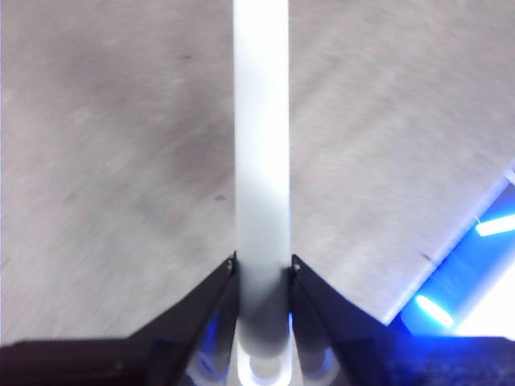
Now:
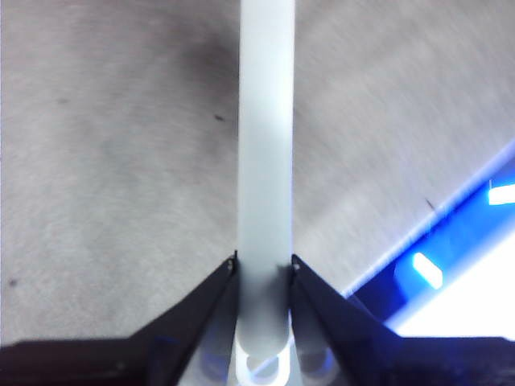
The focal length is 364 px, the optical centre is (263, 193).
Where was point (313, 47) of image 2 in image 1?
[299, 126]
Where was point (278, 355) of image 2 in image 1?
moved
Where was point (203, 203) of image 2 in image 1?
hidden
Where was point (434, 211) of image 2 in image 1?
[431, 261]
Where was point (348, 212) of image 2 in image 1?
[352, 274]
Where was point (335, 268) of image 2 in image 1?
hidden
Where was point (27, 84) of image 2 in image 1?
[37, 183]
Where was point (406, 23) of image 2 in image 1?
[379, 99]
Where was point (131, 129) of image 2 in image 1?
[139, 216]
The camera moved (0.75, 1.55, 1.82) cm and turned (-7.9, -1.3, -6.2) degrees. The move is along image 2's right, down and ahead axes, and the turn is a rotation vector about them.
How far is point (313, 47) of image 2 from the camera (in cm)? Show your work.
Match in image 1: (299, 126)
Lens distortion: small
With the camera's turn undone = (299, 126) rotated by (7.9, 1.3, 6.2) degrees = (319, 77)
Disparity in y = 77 - 47 = 30 px
Pixels from centre = 77 - 193 = -116 px
Depth = (focal length × move down - pixels from centre × move ahead) / disparity = (364 × 1.55 - (-116) × 1.82) / 30 = (564.2 - (-211.12)) / 30 = 775.32 / 30 = 25.8 cm
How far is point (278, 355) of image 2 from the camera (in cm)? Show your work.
Match in image 1: it moved, so can't triangulate
Depth by eye ≈ 11.6 cm
